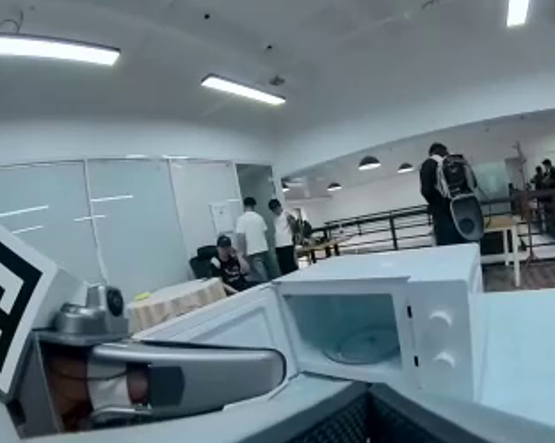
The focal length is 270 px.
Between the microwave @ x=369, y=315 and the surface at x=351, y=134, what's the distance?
About 3.89 m apart.

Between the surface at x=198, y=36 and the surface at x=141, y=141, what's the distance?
About 1.42 m apart.

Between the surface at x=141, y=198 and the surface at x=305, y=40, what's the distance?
About 2.88 m apart.

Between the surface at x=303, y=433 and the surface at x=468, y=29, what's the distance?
About 4.55 m apart.

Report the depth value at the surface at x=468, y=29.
About 2.70 m.

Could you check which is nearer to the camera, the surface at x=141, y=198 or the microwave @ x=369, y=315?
The microwave @ x=369, y=315.

